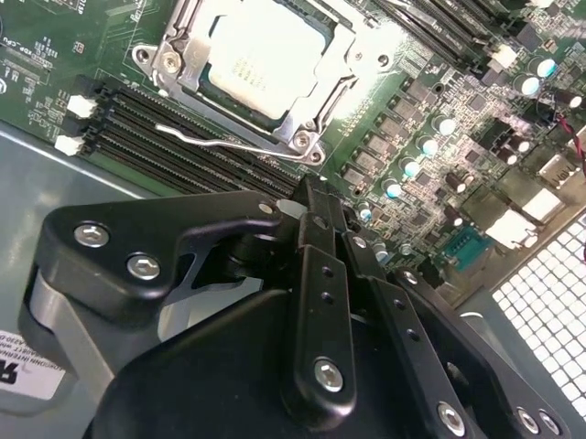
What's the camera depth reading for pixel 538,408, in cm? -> 8.2
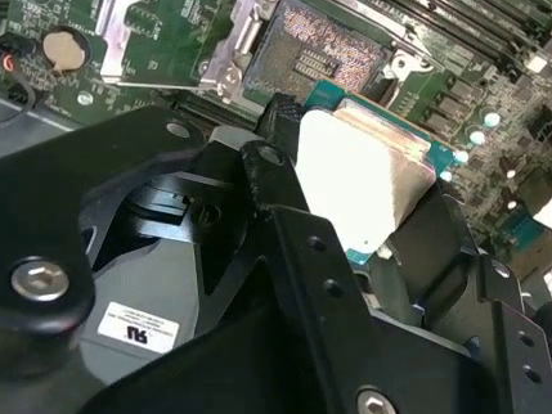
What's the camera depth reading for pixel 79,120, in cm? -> 28.7
